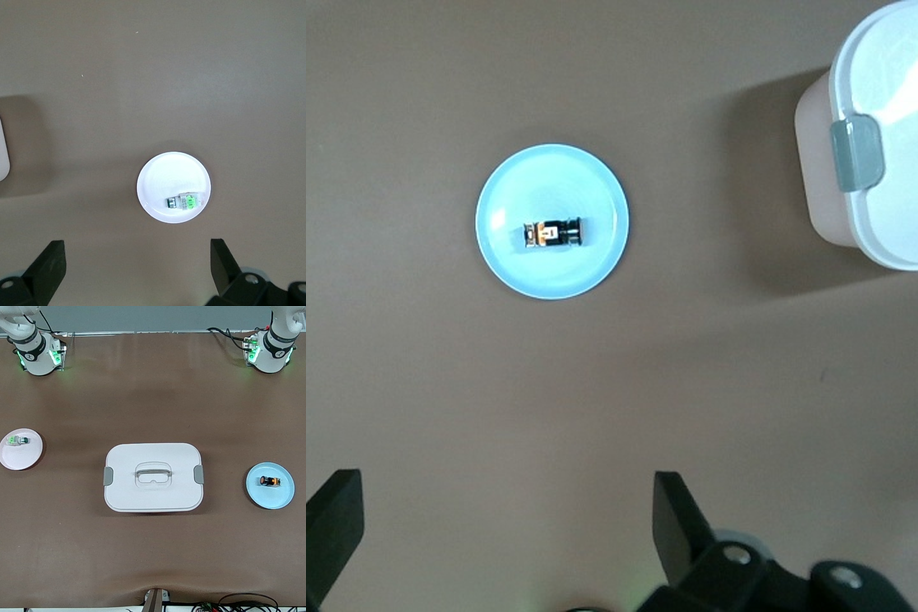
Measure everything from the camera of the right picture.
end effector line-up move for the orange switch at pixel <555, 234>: right: 28 mm, up: 115 mm
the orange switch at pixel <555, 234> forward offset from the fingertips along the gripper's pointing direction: 434 mm
